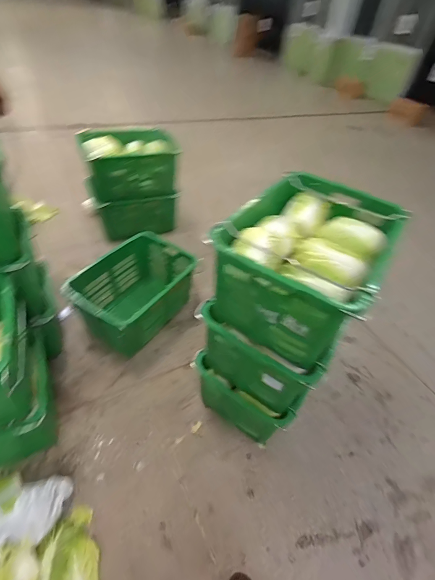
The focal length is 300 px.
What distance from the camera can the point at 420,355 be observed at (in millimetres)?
1719

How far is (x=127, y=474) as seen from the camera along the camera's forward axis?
1302 mm

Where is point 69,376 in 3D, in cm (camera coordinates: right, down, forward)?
(-77.0, 45.0, 157.0)

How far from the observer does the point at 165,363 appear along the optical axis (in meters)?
1.688

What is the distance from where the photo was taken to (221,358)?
1.184 metres

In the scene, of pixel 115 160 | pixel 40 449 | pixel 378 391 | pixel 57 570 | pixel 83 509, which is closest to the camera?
pixel 57 570

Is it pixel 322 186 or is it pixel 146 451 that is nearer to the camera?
pixel 322 186

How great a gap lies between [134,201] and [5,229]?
3.800 feet

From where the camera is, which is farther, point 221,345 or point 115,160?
point 115,160

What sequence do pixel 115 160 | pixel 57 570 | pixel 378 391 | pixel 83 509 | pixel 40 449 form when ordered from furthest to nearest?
pixel 115 160
pixel 378 391
pixel 40 449
pixel 83 509
pixel 57 570

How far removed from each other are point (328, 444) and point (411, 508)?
0.363m

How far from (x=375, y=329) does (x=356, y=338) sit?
135 mm

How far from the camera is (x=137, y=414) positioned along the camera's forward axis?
1.499 metres

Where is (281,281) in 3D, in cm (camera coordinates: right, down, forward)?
(16.4, -2.1, 77.3)

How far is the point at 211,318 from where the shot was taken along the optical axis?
108.6cm

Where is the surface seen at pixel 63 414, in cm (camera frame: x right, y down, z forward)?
(-73.6, 59.4, 143.6)

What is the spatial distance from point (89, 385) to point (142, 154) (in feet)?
5.026

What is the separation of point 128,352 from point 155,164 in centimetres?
133.7

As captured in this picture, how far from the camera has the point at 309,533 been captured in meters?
1.158

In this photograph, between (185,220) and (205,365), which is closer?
(205,365)

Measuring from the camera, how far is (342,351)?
1.824m

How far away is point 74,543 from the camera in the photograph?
1078 millimetres

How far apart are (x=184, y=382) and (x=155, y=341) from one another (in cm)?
31.3
